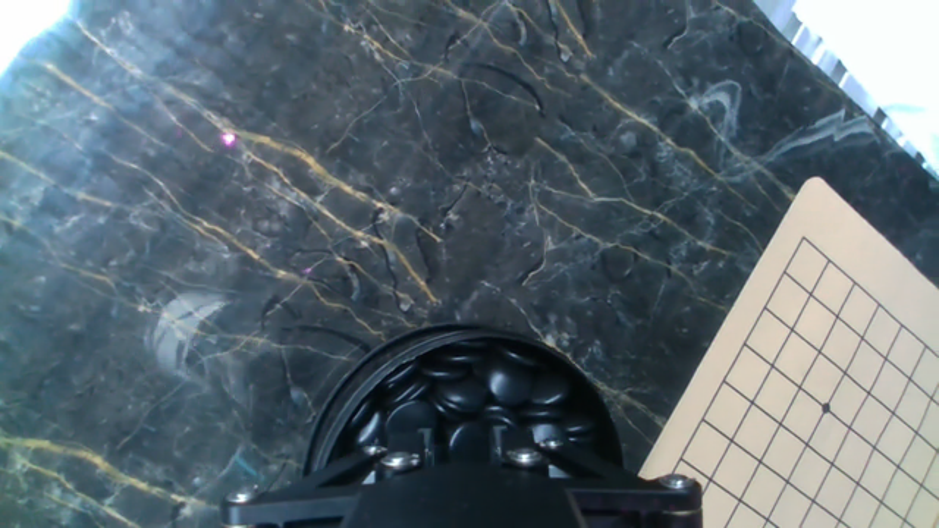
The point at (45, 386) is 0 inches above the table.
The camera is 12 inches above the table.
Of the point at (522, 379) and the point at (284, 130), the point at (284, 130) is lower.
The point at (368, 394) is 2 inches above the table.
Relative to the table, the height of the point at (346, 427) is 2 inches.
